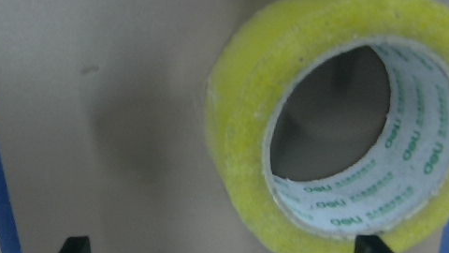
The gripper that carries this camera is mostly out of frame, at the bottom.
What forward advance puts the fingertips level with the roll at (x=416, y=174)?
3.8 cm.
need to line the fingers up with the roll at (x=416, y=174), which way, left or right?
Right.
